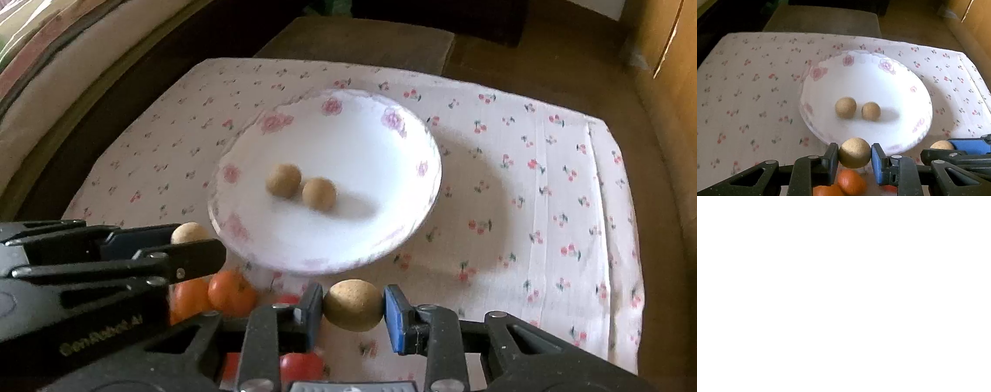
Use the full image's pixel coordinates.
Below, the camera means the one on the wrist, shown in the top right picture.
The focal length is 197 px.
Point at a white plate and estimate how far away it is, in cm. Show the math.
Position in the image: (920, 93)
Edge pixels: (801, 89), (932, 112)
Span in pixels = sqrt((932 - 801)**2 + (112 - 89)**2) = 133 px
True span ~ 17.8 cm
Depth = focal length * true span / span in pixels = 197 * 17.8 / 133 = 26.4 cm
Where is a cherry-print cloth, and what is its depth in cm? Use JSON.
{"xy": [733, 96], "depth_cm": 25.2}
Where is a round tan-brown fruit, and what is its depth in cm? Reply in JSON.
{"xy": [854, 153], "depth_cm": 14.0}
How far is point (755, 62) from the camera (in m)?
0.306
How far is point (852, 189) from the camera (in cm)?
18.5
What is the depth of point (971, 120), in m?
0.298
